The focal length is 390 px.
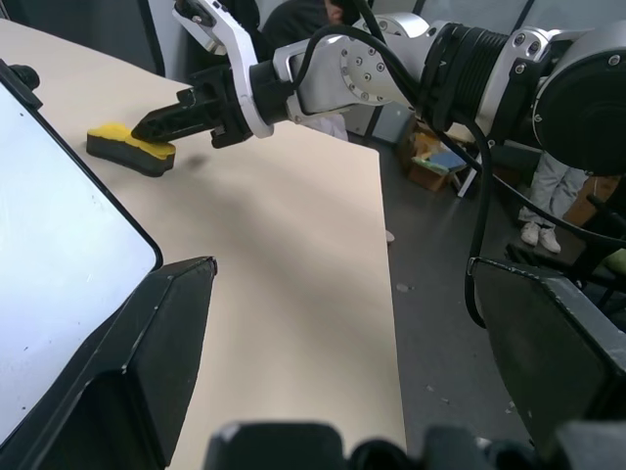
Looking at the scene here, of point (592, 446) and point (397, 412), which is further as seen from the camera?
point (397, 412)

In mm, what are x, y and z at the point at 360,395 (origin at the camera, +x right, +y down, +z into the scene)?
(32, 106, 256)

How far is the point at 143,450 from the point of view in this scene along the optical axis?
2.55 inches

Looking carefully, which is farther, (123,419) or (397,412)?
(397,412)

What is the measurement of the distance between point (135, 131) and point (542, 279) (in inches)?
14.52

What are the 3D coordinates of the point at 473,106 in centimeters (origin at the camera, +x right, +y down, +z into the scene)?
(10.7, -8.7, 25.4)

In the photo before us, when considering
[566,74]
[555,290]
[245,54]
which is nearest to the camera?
[555,290]

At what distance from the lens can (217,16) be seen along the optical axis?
0.998ft

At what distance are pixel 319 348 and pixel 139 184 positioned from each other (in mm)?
226

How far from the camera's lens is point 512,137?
0.842 feet

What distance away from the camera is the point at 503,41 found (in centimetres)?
24.2

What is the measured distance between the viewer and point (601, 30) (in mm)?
212

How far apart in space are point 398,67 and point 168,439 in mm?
263

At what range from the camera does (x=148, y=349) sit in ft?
0.204

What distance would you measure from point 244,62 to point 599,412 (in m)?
0.319

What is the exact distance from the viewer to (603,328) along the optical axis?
2.54 inches

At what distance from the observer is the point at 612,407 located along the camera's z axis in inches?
2.36

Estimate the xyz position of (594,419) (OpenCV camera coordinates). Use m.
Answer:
(0.046, 0.030, 0.062)

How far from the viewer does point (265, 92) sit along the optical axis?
1.036 ft

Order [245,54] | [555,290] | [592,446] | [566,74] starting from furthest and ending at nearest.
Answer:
[245,54] → [566,74] → [555,290] → [592,446]

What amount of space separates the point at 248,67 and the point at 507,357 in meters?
0.302

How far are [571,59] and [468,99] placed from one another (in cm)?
6.1

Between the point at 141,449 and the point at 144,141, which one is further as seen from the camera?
the point at 144,141
